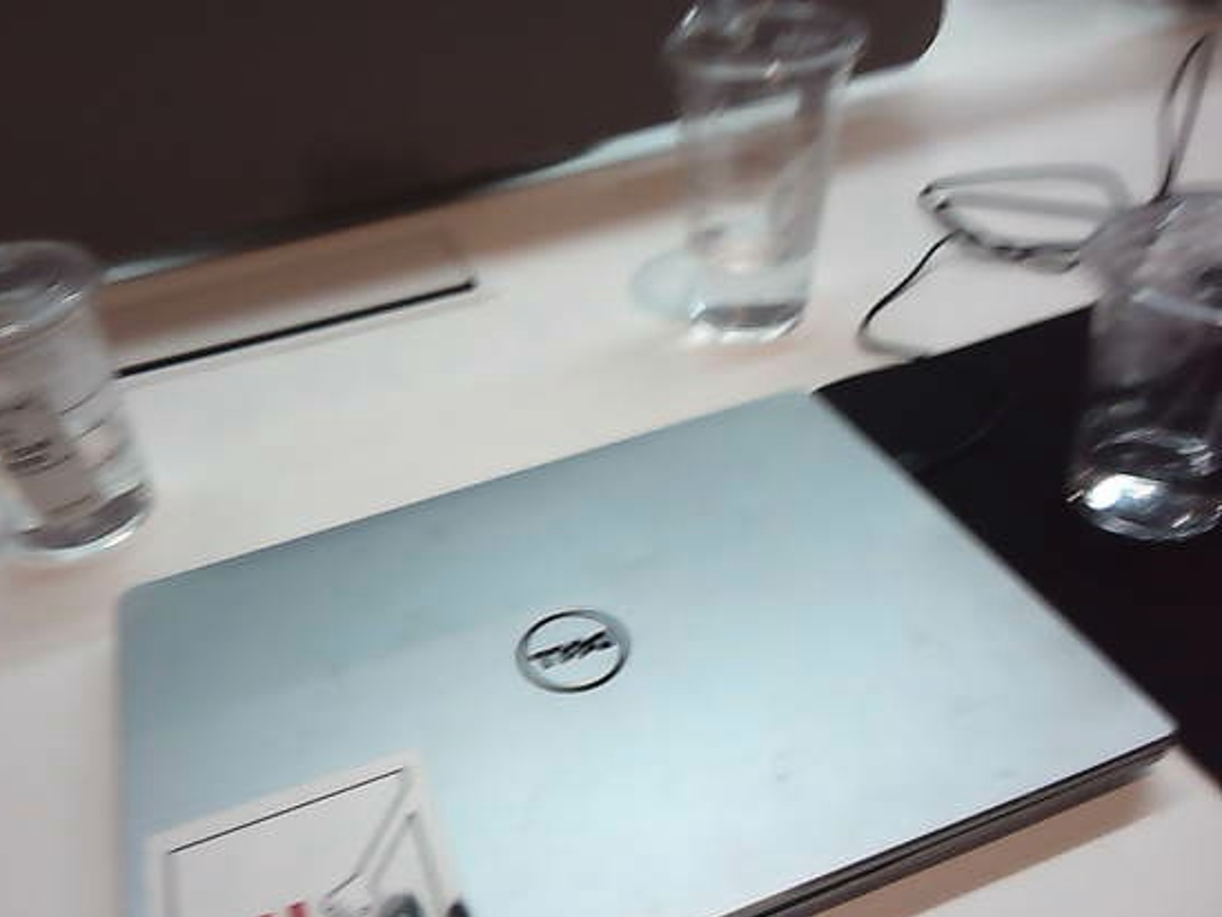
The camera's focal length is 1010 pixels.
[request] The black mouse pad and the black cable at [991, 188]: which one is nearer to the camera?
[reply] the black mouse pad
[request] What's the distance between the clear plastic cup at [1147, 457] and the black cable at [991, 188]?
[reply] roughly 345 mm
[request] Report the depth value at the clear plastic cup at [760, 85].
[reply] roughly 462 mm
